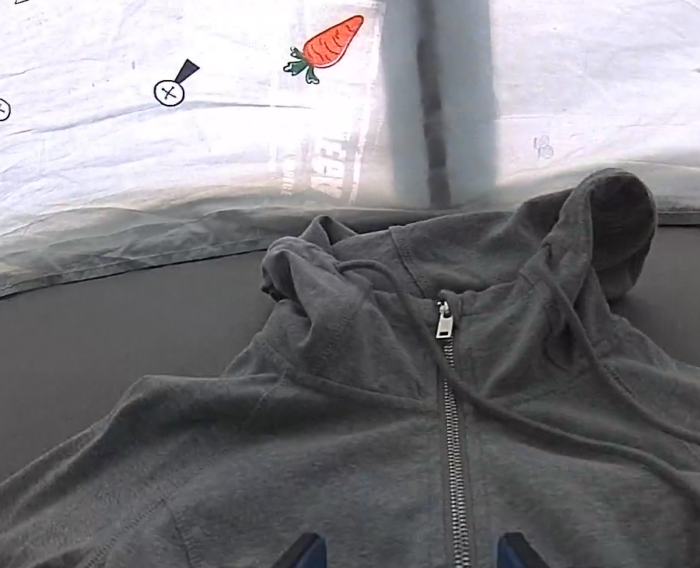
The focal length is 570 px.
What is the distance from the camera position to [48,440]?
347mm

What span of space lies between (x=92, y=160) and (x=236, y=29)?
0.653ft

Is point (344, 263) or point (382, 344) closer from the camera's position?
point (382, 344)

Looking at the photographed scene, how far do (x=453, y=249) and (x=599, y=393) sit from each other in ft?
0.48

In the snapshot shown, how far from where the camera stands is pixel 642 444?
0.23m

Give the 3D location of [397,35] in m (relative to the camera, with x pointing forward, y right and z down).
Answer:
(0.414, 0.031, -0.192)

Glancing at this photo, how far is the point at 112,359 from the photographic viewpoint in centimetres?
41.4

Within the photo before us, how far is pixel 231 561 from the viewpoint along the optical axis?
22.5cm

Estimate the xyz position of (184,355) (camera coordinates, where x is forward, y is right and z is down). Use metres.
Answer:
(0.397, -0.117, 0.047)

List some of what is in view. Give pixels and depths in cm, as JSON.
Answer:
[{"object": "loose drawstrings", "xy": [628, 454], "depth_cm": 22.8}]

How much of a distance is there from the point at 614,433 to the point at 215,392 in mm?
210

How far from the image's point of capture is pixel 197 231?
0.53 metres

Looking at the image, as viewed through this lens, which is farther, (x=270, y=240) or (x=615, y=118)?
(x=270, y=240)

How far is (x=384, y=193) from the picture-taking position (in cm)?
49.6

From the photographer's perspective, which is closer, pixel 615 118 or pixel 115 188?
pixel 615 118

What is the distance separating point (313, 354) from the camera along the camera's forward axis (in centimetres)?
31.2

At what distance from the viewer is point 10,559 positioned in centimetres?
26.1

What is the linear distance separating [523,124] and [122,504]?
0.39m
